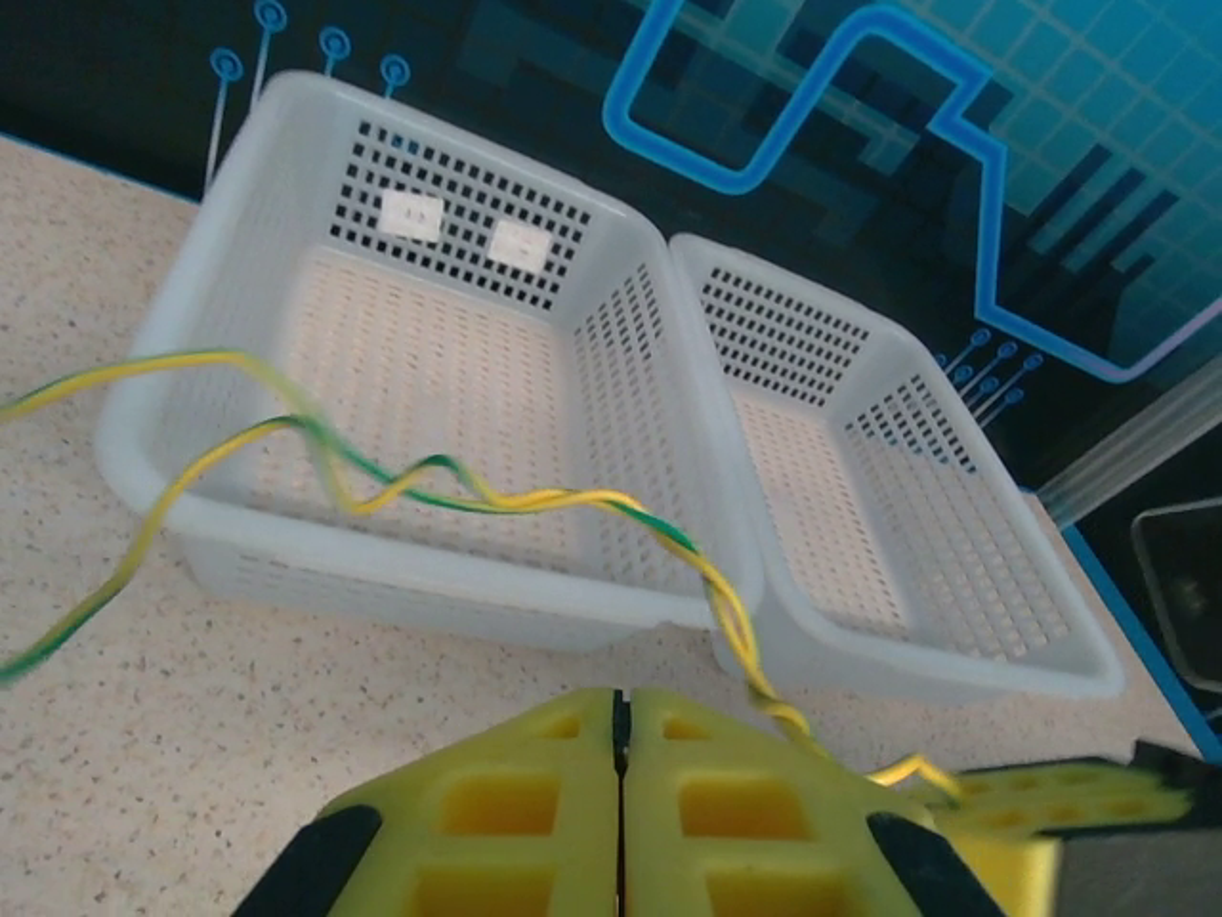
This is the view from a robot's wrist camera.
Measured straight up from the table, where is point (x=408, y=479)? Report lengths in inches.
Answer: about 0.7 inches
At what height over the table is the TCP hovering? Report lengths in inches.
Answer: about 9.3 inches
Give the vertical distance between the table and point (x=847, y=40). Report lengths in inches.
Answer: about 10.4 inches
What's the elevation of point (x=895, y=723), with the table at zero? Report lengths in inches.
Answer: about 0.0 inches
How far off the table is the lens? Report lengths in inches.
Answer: about 12.4 inches
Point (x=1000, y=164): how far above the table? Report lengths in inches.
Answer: about 9.8 inches
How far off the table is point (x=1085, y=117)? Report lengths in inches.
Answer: about 12.0 inches
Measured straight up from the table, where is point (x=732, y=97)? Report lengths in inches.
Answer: about 7.9 inches
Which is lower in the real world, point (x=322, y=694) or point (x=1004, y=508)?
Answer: point (x=322, y=694)
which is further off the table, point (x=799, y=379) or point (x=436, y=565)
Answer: point (x=436, y=565)
